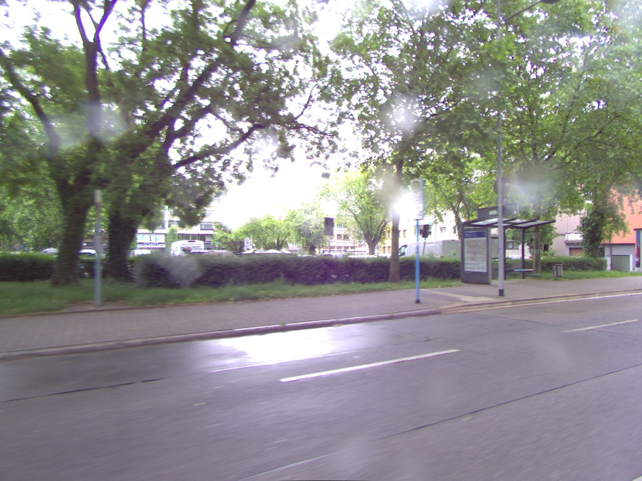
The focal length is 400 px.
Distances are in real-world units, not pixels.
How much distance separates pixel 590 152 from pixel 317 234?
49.2 m

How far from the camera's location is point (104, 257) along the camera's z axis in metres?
16.6

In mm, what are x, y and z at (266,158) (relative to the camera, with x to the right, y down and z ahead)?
(-3718, -5312, 26848)

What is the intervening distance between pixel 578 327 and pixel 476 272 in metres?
9.52

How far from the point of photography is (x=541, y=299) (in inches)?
500

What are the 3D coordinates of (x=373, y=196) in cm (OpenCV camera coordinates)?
(282, -228, 2113)

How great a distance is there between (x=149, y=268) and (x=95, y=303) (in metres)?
3.07

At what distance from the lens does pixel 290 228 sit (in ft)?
220

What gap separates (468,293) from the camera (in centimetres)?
1257

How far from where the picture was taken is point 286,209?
69.9 meters

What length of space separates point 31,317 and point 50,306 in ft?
2.69

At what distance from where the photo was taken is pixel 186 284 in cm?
1309

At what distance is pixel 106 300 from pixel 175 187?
10846mm

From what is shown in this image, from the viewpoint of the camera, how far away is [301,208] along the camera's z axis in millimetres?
66541

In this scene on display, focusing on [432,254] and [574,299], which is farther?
[432,254]

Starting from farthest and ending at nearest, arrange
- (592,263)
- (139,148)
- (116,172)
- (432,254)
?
(592,263), (432,254), (139,148), (116,172)

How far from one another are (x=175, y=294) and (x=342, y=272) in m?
8.17

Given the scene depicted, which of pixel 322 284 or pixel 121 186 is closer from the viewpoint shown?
pixel 121 186

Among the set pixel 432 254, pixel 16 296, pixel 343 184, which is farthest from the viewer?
pixel 343 184

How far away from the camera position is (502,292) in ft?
42.5

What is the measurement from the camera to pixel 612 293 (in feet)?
46.7

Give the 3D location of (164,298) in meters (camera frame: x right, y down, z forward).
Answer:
(-4.13, 1.46, 10.44)

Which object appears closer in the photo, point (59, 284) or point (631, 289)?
point (59, 284)
